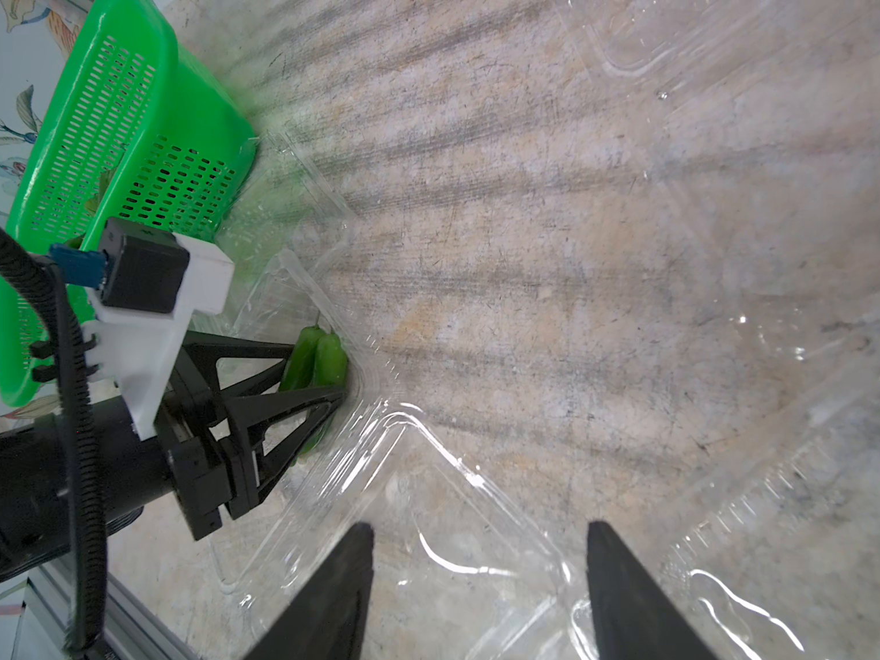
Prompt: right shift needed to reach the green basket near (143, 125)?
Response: No.

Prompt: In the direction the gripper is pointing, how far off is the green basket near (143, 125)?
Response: 10.3 in.

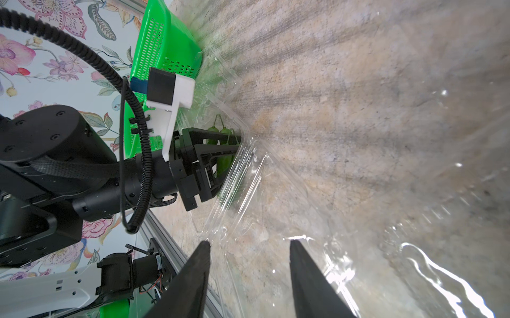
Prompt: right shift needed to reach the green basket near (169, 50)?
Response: No.

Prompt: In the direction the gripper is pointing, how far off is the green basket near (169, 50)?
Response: 13.1 in.

